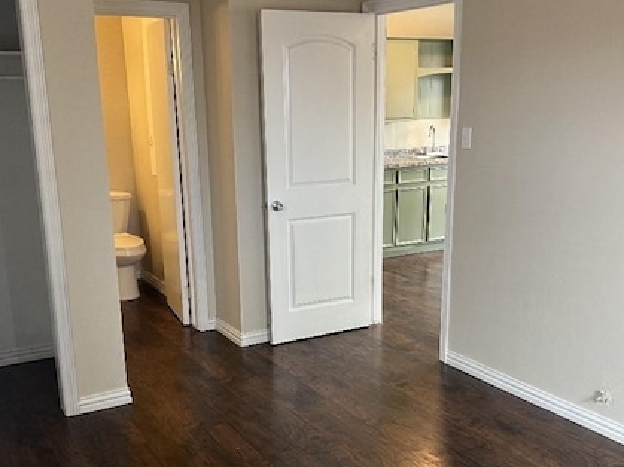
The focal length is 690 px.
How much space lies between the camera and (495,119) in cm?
352

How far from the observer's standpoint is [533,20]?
3267 millimetres

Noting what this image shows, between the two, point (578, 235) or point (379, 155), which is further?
point (379, 155)

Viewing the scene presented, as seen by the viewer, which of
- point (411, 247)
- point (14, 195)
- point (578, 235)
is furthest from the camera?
point (411, 247)

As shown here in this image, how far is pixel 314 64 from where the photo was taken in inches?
165

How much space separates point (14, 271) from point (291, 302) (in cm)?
169

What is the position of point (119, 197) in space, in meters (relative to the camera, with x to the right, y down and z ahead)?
(-1.53, -0.29, 5.49)

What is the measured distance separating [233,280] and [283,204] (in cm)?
62

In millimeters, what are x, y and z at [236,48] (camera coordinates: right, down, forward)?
(-444, -1077, 4084)

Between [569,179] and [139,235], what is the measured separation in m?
3.86

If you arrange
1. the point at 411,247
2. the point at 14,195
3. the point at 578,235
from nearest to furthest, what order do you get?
1. the point at 578,235
2. the point at 14,195
3. the point at 411,247

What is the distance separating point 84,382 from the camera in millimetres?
3391

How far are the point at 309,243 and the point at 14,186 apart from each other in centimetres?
179

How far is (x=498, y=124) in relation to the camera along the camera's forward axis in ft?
11.5

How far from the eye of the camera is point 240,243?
170 inches

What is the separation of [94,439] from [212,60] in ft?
7.76

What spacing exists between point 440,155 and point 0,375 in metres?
4.97

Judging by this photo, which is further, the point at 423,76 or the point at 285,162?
the point at 423,76

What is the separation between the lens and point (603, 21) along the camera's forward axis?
9.71 ft

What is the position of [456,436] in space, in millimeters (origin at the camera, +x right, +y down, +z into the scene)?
(671, 943, 3133)

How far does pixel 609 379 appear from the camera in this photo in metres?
3.09

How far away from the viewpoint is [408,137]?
7467 millimetres
